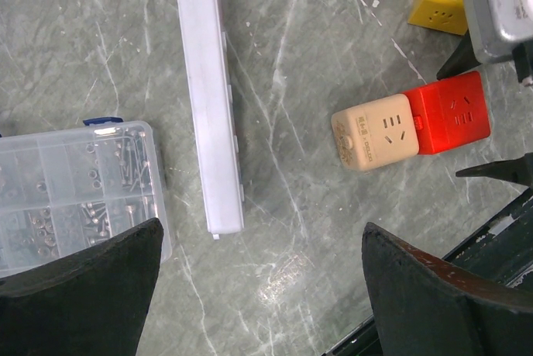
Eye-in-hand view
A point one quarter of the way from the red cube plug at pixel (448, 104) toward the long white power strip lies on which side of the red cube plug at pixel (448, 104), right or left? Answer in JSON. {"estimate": "left"}
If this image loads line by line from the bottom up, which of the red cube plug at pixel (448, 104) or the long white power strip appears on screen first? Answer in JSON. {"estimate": "the red cube plug"}
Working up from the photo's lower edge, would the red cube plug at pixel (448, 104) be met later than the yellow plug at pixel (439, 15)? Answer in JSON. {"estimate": "no"}
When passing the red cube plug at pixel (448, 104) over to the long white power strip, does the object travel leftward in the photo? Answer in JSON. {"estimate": "yes"}
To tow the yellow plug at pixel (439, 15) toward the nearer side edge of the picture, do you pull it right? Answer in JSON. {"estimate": "yes"}
